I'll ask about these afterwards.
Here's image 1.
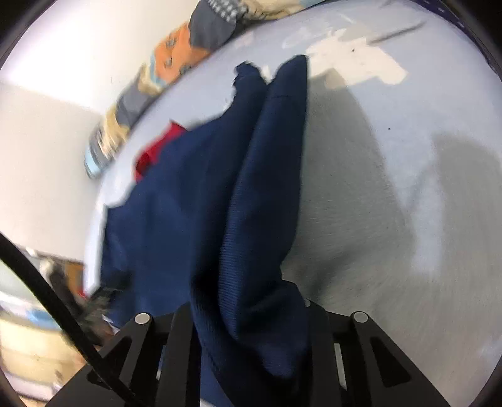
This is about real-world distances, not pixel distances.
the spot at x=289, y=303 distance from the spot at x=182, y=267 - 132 mm
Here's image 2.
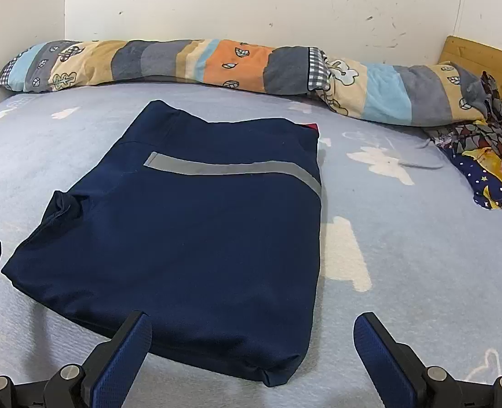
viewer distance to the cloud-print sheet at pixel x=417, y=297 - 243 mm
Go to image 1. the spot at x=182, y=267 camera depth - 179 mm
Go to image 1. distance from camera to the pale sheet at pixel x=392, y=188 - 94 mm
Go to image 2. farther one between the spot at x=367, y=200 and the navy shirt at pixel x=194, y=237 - the spot at x=367, y=200
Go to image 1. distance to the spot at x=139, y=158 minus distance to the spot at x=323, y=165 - 198 mm
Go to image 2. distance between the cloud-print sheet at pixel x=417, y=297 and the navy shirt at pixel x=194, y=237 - 232 mm
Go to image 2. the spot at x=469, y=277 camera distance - 271 mm
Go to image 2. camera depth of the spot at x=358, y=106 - 682 mm
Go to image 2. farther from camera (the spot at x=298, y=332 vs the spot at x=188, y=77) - the spot at x=188, y=77
